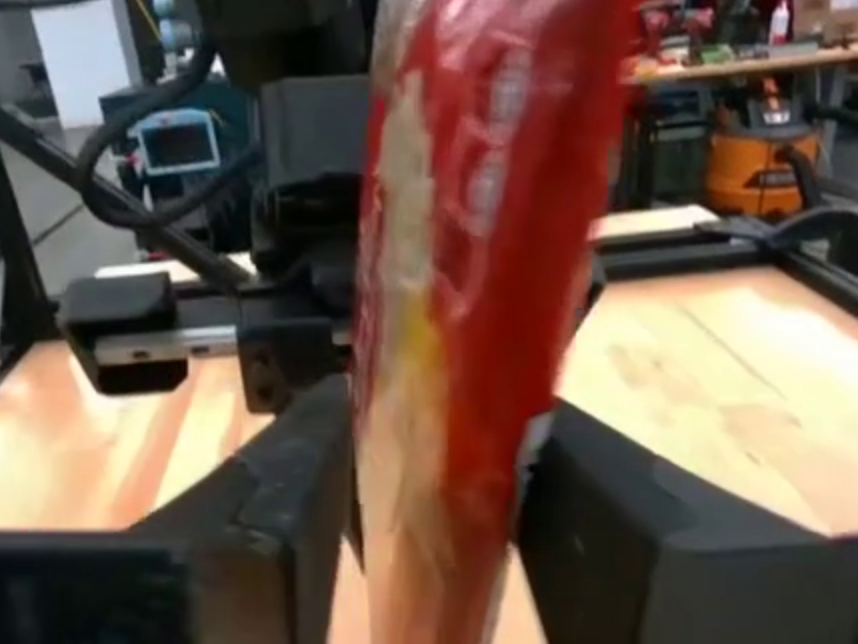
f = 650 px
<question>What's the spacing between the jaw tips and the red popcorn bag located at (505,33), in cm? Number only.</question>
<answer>6.3</answer>
